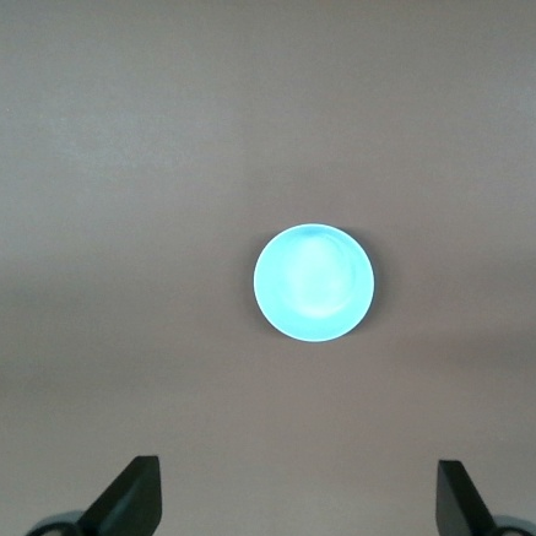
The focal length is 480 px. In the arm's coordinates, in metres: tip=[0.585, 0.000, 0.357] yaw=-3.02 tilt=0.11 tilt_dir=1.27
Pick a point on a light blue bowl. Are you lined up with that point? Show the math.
Light blue bowl: at (313, 270)
Where the gripper would land: (335, 281)
Gap right in the picture ≈ -0.024 m
Gap up in the picture ≈ 0.012 m
Picture right, in the arm's axes = (cos(yaw), sin(yaw)) = (cos(-3.02), sin(-3.02)) = (-0.993, -0.121)
Picture up, in the arm's axes = (-sin(yaw), cos(yaw)) = (0.121, -0.993)
Move = gap right · picture right + gap up · picture up = -0.024 · (-0.993, -0.121) + 0.012 · (0.121, -0.993) = (0.025, -0.009) m
Goal = tip + move = (0.585, 0.000) + (0.025, -0.009) = (0.610, -0.009) m
Distance to move = √(0.025² + (-0.009)²) = 0.027 m
Lined up (within 0.02 m)? 0.027 ≥ 0.02, so no
